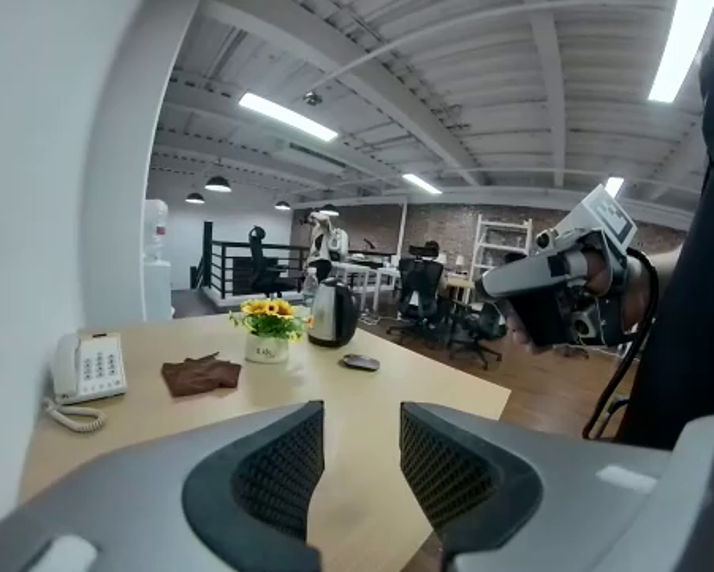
Q: How far back from the lens is the flower cup at (268, 328)?
A: 0.60 metres.
Q: What's the depth to the surface at (176, 385)?
A: 0.42 metres.
Q: Please report the distance between the lens and the surface at (320, 87).
A: 2.33 metres.
Q: In this image, is the surface at (383, 209) over 3 metres away from the camera?
A: Yes.
Q: Compute the depth of the surface at (407, 205) in camera coordinates.
A: 5.06 metres.
Q: Given 3 metres, is the surface at (521, 412) nearer the camera than that?
A: Yes.
